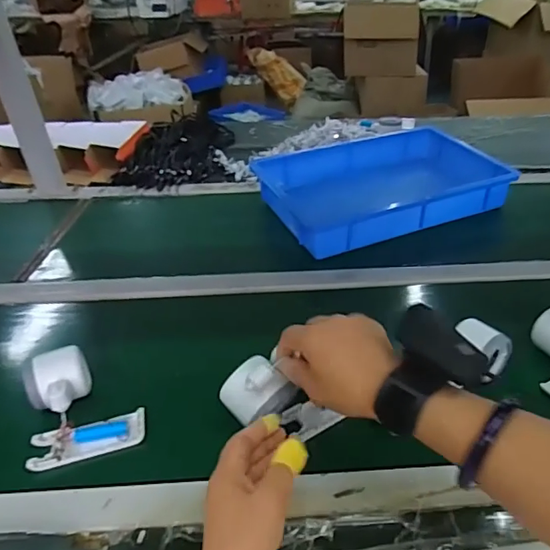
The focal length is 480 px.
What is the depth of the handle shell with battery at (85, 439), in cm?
48.7
